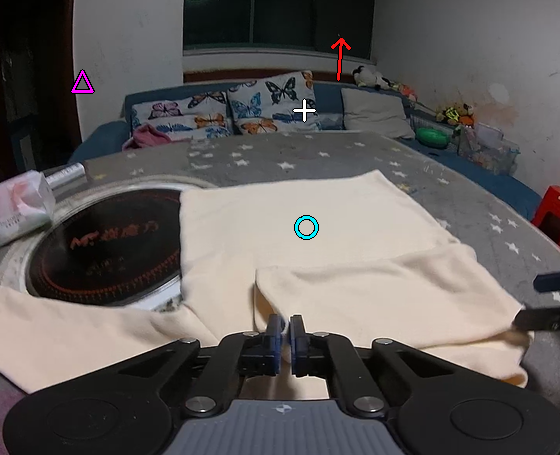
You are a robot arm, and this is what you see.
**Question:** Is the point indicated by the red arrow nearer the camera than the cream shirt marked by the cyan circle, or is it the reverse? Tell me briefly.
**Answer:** The cream shirt marked by the cyan circle is closer.

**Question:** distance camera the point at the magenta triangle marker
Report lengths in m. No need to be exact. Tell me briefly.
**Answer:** 1.4 metres or so.

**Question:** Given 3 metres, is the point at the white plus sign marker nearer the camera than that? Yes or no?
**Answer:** Yes

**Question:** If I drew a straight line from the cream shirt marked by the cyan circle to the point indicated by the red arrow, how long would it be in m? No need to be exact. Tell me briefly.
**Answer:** Just about 3.1 metres.

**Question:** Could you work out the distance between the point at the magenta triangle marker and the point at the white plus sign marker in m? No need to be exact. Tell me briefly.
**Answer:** I'd say 1.5 metres.

